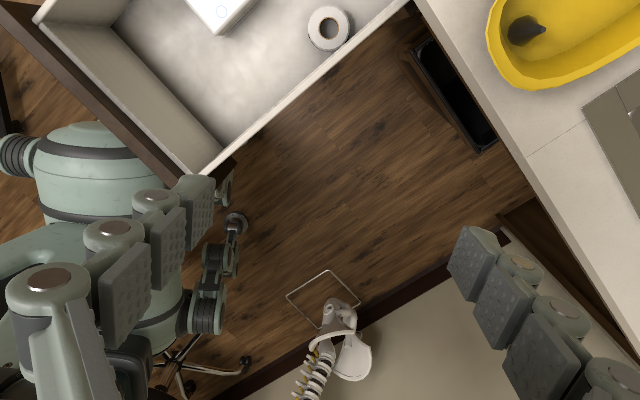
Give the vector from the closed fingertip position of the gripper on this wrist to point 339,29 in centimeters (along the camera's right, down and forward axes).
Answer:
(1.7, -22.3, 29.0)

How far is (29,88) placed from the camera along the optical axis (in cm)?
117.8

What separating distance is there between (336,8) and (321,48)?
0.158ft

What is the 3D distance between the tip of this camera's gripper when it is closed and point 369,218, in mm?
1189

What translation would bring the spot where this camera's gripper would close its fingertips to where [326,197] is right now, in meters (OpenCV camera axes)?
(0.017, -0.022, 1.147)

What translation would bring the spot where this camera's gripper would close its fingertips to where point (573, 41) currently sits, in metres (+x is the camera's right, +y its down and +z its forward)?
(0.202, -0.143, 0.143)

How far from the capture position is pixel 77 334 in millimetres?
67

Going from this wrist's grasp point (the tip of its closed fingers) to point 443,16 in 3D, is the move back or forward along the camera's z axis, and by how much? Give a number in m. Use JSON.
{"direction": "forward", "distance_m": 0.142}

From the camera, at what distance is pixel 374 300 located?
1.469m

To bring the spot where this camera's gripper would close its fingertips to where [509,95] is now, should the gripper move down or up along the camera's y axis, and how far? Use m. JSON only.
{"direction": "up", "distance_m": 0.105}

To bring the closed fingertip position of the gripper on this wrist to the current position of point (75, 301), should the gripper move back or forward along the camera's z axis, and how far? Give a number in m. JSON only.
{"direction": "back", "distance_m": 0.075}

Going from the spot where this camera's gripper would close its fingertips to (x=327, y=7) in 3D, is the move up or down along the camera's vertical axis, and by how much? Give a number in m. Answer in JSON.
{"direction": "up", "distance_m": 0.245}

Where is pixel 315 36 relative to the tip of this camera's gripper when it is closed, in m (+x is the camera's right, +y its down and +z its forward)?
(-0.012, -0.216, 0.294)

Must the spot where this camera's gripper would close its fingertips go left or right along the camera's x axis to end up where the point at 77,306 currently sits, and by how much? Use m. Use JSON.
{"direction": "left", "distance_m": 0.057}

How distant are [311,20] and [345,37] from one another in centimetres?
4.6

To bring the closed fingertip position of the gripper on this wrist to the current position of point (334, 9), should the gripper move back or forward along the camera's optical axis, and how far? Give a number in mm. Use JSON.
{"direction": "forward", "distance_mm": 281}

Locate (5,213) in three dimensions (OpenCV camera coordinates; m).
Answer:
(-1.212, 0.052, 1.370)

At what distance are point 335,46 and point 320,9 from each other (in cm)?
4.5

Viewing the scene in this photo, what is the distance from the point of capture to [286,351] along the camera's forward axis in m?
1.601

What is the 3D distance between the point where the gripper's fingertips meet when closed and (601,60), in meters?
0.262
